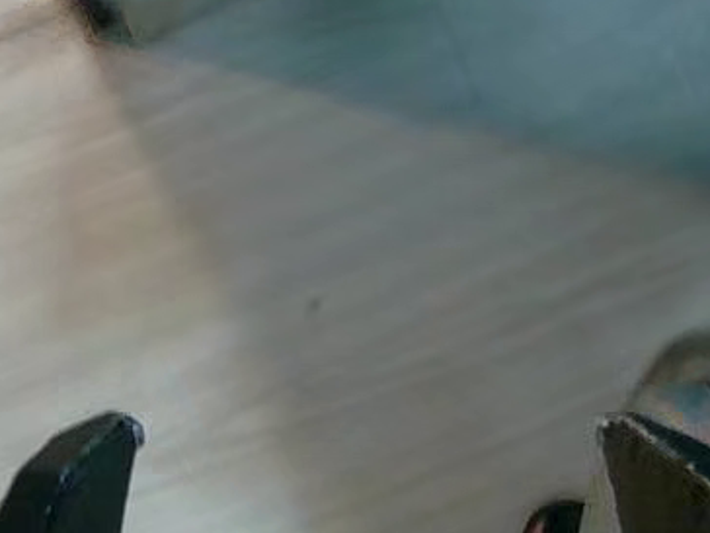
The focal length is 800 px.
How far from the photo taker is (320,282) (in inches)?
21.13

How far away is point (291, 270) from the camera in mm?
538

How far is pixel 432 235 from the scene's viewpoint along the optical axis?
0.545 meters

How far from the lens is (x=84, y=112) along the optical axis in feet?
1.809

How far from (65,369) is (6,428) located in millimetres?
55

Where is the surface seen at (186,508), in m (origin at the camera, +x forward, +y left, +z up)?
(0.512, 0.111, -0.159)

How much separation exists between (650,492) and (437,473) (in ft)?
1.443

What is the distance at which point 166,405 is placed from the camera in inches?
20.49

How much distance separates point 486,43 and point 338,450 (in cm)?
29.6

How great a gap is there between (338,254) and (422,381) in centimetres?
10.2

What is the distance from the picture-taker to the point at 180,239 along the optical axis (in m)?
0.539

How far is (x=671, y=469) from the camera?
0.301 feet

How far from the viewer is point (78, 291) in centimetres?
53.1

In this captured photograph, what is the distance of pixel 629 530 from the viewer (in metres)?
0.103

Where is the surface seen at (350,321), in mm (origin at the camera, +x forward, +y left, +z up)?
(534, 4, -36)

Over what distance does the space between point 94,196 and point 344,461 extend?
0.247 metres

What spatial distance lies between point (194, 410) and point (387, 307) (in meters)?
0.146

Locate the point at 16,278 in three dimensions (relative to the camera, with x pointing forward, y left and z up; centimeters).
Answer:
(53.1, 23.0, -0.8)
